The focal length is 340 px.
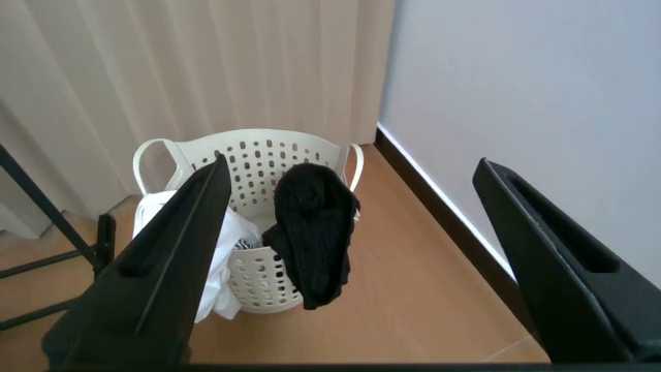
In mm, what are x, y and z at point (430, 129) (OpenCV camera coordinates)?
(294, -171, 994)

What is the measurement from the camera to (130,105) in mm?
847

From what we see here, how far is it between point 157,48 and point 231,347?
74.3 cm

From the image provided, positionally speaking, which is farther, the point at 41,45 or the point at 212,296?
the point at 41,45

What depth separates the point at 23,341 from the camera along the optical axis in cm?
79.1

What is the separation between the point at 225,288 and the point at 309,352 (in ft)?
0.933

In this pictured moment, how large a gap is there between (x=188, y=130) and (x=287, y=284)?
1.860 feet

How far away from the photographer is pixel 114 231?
100.9 cm

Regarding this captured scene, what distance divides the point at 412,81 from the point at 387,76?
0.130m

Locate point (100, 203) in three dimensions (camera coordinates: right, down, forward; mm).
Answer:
(-704, 48, 1015)

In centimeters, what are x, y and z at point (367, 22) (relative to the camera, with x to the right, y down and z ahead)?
(10.5, -47.6, 96.2)

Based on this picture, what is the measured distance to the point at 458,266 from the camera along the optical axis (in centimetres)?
95.5

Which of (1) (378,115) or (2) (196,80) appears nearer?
(2) (196,80)

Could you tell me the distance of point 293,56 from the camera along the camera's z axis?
954mm

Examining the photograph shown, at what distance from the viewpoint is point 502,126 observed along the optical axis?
754 millimetres

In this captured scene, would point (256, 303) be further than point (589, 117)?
Yes

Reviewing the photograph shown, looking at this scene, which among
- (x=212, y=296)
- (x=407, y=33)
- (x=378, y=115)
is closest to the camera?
(x=212, y=296)

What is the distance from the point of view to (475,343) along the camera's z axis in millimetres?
810

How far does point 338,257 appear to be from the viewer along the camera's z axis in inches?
22.21

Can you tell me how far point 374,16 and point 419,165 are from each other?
0.473 m

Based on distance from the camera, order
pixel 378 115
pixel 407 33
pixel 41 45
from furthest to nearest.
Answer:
pixel 378 115
pixel 407 33
pixel 41 45

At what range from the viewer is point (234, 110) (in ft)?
3.293

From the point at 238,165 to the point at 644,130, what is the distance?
2.723ft
